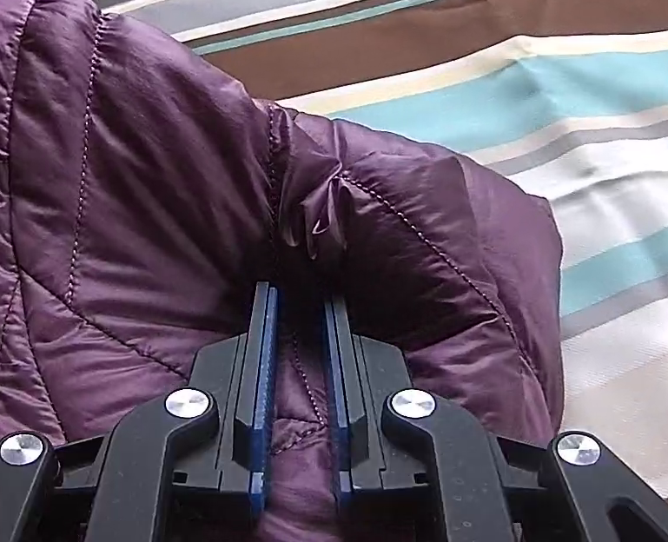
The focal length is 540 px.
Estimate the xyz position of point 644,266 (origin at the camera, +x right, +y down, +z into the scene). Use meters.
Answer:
(0.112, 0.003, 0.172)

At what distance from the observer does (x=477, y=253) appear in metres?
0.115

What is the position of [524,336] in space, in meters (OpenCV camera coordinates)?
(0.043, 0.016, 0.116)

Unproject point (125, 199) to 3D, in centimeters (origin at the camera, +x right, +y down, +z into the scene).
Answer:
(-4.9, -1.6, 11.9)

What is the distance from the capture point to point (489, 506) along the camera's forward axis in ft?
0.207

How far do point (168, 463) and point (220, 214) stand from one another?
6.9 centimetres

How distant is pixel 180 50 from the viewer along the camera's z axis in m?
0.131

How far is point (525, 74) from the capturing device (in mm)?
225

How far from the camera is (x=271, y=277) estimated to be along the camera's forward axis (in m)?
0.131

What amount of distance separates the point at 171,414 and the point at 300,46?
225 millimetres

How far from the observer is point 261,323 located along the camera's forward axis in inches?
4.25

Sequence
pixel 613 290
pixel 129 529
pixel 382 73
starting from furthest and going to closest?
pixel 382 73 > pixel 613 290 > pixel 129 529

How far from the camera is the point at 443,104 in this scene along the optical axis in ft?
0.741

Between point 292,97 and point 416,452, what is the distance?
0.649 feet

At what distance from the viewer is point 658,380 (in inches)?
5.95

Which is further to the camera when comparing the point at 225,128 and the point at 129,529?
the point at 225,128

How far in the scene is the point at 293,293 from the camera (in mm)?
129

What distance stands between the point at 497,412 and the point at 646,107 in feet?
0.601

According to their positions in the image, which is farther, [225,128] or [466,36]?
[466,36]

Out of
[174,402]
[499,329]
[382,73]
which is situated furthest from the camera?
[382,73]

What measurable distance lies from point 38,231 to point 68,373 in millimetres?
34

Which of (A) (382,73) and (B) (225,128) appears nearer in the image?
(B) (225,128)

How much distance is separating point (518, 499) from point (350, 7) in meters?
0.264
